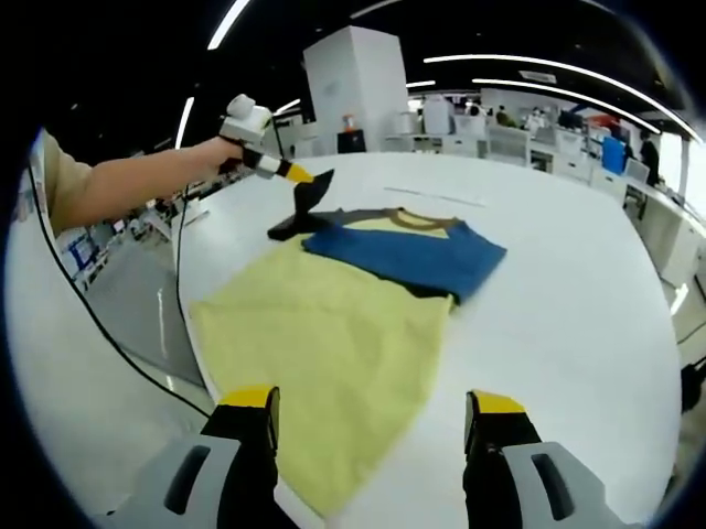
[INFO] estimated depth of the point at [378, 408]: 17 cm
[INFO] the point at [407, 93] vs the point at [478, 108] farther: the point at [478, 108]
[INFO] true distance the point at [256, 256] to the point at [478, 108]: 483 cm
[INFO] the point at [256, 256] depth (from camera): 42 cm
